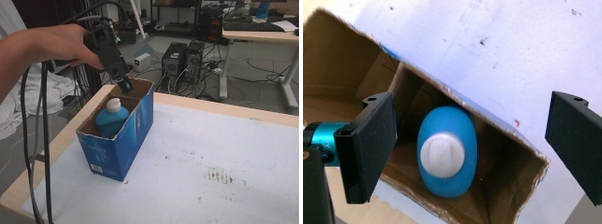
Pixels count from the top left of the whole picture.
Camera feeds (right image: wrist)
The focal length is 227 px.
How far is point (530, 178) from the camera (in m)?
0.206
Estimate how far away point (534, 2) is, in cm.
34.3
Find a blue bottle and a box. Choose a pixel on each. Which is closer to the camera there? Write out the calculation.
Blue bottle: at (448, 156), depth: about 16.2 cm
Box: at (329, 74), depth: about 27.8 cm
Depths: 16.2 < 27.8
Answer: blue bottle
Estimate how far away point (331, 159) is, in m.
0.074
